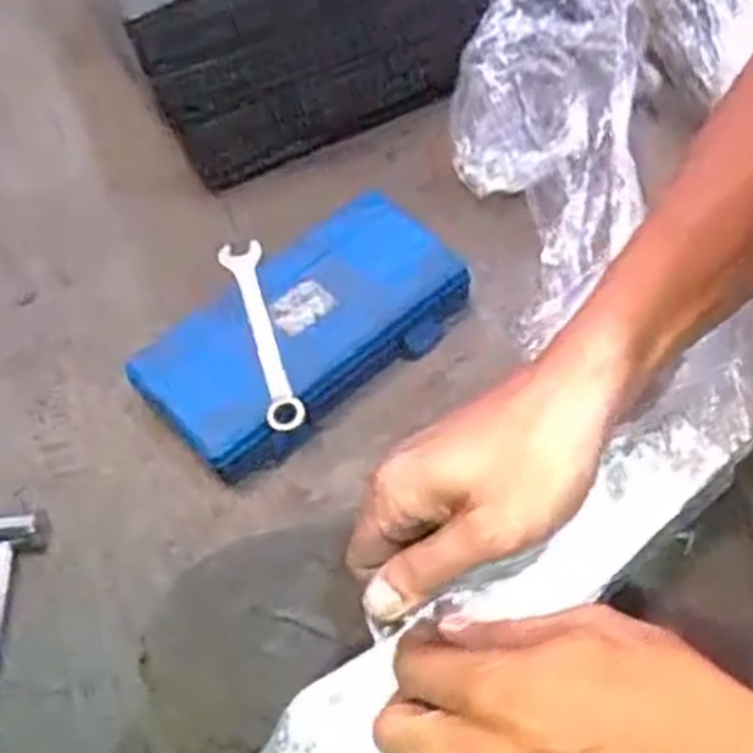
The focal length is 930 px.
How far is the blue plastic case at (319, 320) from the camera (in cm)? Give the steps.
Opposite edges: (173, 431), (439, 236)
Actual size ≈ 26.7 cm
Size in pixels = sqrt((439 - 173)^2 + (431 - 236)^2) = 330 px
Distance from the camera = focal length * actual size / size in pixels = 930 * 26.7 / 330 = 75.2 cm
